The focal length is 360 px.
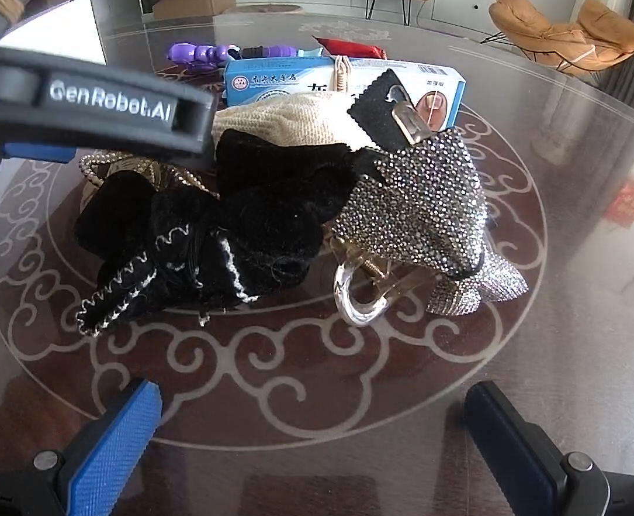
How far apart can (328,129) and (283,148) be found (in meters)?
0.041

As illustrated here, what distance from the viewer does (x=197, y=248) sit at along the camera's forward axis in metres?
0.103

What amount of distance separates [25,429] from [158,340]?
0.072m

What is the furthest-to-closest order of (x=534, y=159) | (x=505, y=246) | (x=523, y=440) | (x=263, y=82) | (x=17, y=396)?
(x=534, y=159) → (x=263, y=82) → (x=505, y=246) → (x=17, y=396) → (x=523, y=440)

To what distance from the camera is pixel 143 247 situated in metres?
0.108

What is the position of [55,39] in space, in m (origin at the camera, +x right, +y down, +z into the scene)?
(-0.265, -0.231, 0.244)

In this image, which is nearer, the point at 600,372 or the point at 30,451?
the point at 30,451

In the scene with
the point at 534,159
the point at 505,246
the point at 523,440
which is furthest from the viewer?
the point at 534,159

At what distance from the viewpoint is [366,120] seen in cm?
9.9

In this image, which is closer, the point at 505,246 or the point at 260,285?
the point at 260,285

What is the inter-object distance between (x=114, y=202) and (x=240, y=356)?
0.247ft

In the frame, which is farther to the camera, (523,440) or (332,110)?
(332,110)

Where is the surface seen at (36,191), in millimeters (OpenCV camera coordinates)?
(-187, -48, 184)

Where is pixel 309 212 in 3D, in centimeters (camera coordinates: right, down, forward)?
(-0.2, -1.3, 10.0)

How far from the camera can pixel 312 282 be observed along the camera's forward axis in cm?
14.2

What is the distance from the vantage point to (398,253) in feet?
0.324

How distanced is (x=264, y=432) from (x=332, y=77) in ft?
0.586

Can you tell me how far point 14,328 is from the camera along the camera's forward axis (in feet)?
0.400

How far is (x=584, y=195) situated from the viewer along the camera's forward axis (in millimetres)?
190

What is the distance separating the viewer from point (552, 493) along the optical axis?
0.170 feet

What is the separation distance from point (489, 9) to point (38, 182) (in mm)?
2086

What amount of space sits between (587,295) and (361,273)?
4.55 inches

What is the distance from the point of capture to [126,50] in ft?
1.228
